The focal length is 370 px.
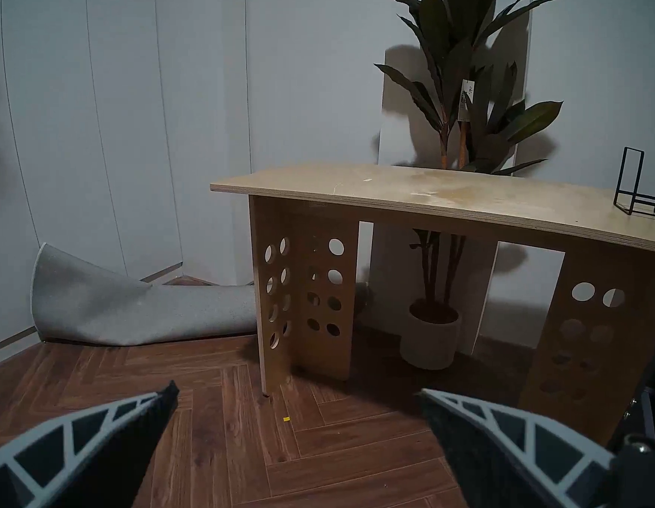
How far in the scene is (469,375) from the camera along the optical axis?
137.3cm

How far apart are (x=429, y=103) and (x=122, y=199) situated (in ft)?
4.89

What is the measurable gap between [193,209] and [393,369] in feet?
4.58

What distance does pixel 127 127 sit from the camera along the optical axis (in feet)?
5.66

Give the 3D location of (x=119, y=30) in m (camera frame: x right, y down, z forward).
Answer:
(-0.968, -1.077, 1.574)

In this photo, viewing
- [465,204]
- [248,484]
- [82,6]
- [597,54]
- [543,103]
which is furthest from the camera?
[82,6]

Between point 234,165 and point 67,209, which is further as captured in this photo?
point 234,165

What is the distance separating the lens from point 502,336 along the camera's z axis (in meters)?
1.62

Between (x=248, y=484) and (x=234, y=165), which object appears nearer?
(x=248, y=484)

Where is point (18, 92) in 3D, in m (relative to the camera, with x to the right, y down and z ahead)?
(-1.201, -0.663, 1.220)

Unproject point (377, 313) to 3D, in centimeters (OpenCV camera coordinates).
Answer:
(23.2, 26.6, 165.6)

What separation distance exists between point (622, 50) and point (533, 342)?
121.0 centimetres

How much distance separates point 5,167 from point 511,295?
2143 mm

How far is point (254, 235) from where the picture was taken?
3.359 ft

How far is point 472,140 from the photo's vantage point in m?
1.22

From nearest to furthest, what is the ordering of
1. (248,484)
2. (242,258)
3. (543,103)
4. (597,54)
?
(248,484)
(543,103)
(597,54)
(242,258)

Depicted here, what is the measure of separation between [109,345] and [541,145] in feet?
6.42

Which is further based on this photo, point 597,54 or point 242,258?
point 242,258

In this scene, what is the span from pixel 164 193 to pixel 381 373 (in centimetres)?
152.4

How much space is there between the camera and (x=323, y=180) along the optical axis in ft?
3.24

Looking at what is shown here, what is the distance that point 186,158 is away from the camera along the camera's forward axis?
1.95 m

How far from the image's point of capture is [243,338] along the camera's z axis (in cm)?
158.1

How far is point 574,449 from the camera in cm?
7.1
